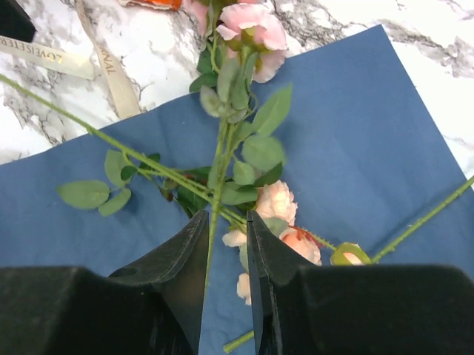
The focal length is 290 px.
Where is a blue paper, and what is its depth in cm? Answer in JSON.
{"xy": [371, 166], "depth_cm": 28.8}
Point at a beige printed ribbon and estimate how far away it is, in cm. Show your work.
Position in the image: (72, 64)
Opposite edges: (44, 67), (49, 47)
Span in pixels = √((49 − 44)² + (67 − 47)²) = 21 px
Physical span ≈ 2.5 cm
Distance = focal length × physical span ÷ span in pixels = 290 × 2.5 ÷ 21 = 34.5 cm
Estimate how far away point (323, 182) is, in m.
0.292
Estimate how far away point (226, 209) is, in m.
0.264
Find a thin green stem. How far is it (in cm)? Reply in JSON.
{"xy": [461, 190], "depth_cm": 26.0}
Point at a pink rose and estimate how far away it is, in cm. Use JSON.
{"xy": [265, 29], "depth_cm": 27.3}
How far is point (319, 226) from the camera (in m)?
0.285
